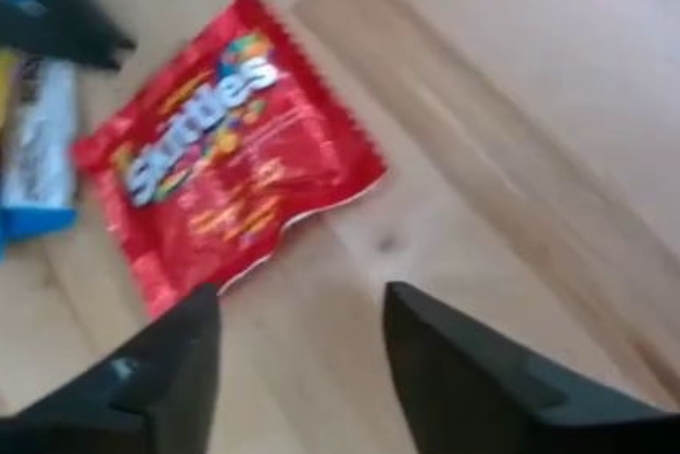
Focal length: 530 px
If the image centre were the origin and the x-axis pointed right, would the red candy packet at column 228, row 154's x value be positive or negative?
negative
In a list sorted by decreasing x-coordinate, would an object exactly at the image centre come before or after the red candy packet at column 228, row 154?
before
